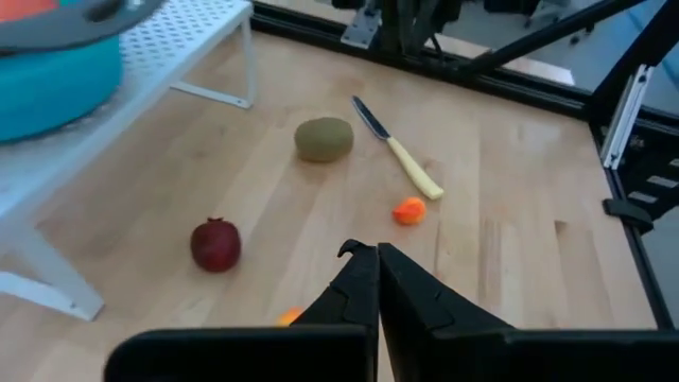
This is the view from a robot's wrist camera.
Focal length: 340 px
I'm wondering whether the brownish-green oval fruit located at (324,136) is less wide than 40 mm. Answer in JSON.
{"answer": false}

